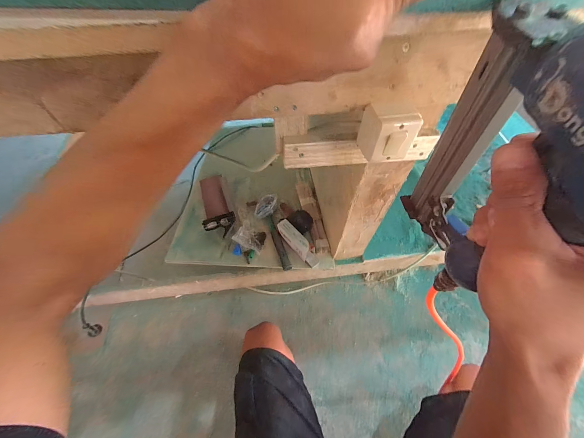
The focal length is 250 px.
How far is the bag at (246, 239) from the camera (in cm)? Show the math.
Edges: (232, 236), (263, 246)
Actual size ≈ 10.0 cm
Size in pixels = √((263 − 232)² + (246 − 236)²) = 33 px
Depth = focal length × actual size / size in pixels = 250 × 10.0 / 33 = 75.8 cm
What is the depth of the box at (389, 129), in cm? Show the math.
Edges: (358, 131), (419, 131)
Actual size ≈ 7.5 cm
Size in pixels = 419 − 358 = 61 px
Depth = focal length × actual size / size in pixels = 250 × 7.5 / 61 = 30.7 cm
